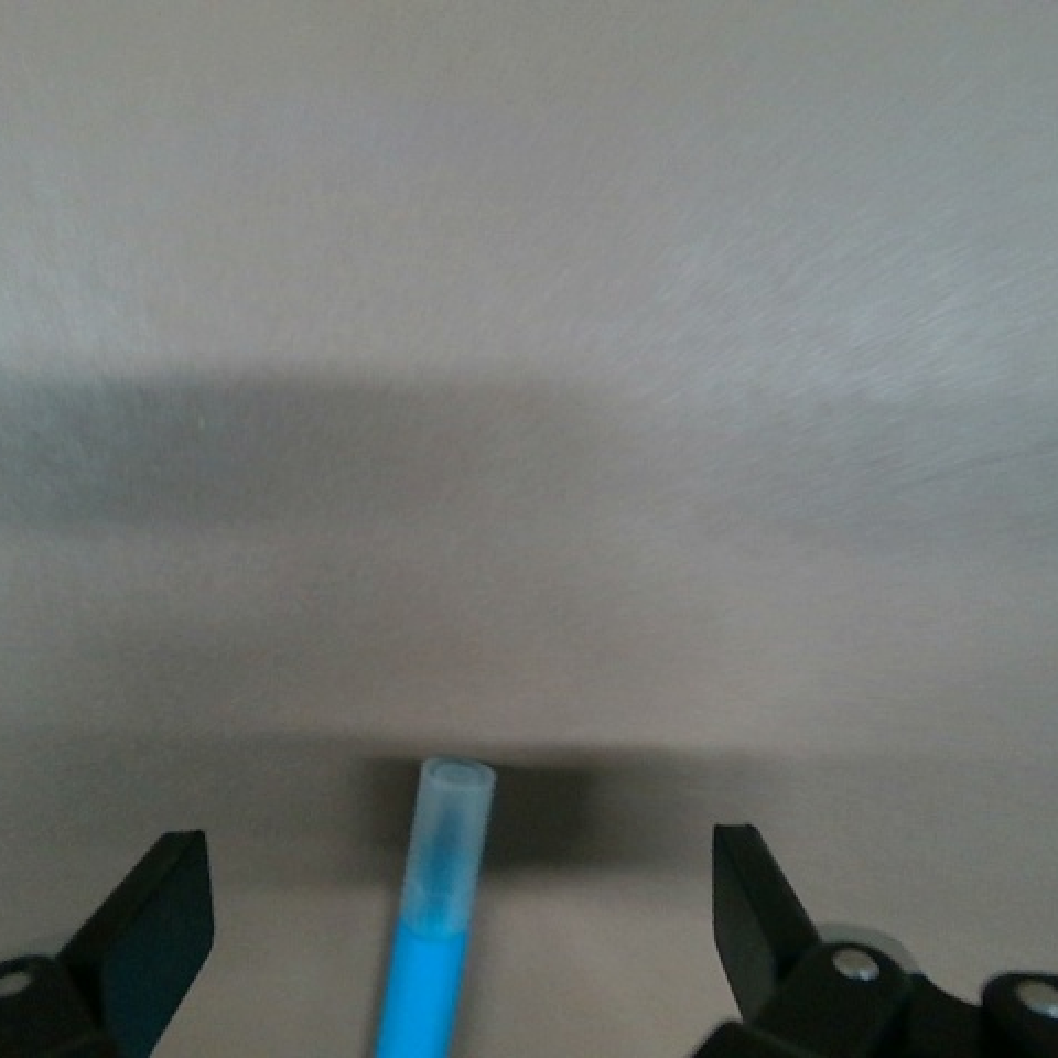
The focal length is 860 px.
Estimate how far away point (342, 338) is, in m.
0.169
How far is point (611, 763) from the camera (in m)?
0.183
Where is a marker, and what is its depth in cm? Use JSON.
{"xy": [426, 937], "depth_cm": 17.4}
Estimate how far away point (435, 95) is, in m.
0.162
